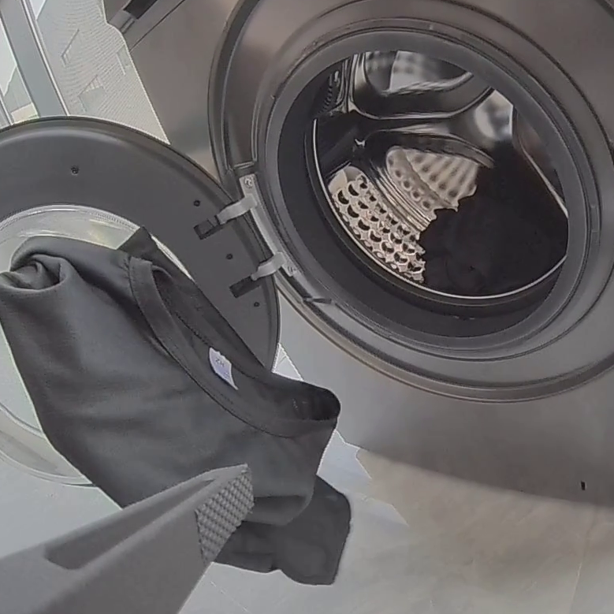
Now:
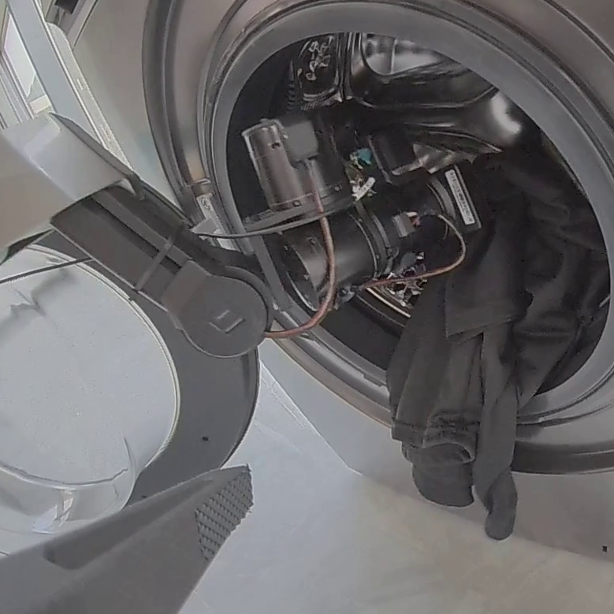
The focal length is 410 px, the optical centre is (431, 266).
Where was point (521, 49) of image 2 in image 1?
[504, 64]
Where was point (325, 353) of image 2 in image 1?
[339, 318]
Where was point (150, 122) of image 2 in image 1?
[206, 114]
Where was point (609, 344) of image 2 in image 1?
[569, 268]
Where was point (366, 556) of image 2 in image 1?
[367, 519]
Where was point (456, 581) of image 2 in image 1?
[452, 533]
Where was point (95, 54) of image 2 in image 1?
[158, 56]
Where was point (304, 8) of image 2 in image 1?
[360, 33]
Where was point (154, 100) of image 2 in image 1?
[213, 96]
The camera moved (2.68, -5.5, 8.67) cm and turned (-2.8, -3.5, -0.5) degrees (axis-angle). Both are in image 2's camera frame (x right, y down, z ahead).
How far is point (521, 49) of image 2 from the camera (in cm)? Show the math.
Same point in image 1: (504, 64)
Lens distortion: too large to triangulate
Depth ~ 14.1 cm
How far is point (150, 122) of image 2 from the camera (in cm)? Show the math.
Same point in image 1: (206, 114)
Lens distortion: too large to triangulate
Depth ~ 28.3 cm
